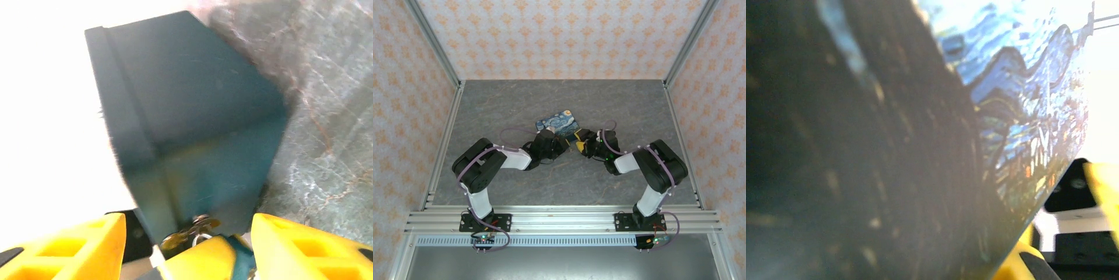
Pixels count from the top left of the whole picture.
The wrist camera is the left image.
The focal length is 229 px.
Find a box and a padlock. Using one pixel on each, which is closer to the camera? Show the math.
Box: at (192, 117), depth ~ 8.8 cm
Padlock: at (240, 249), depth ~ 12.1 cm
Depths: 8.8 < 12.1
Answer: box
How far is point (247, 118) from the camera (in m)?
0.090
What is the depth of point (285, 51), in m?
0.105
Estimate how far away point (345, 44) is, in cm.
7.9
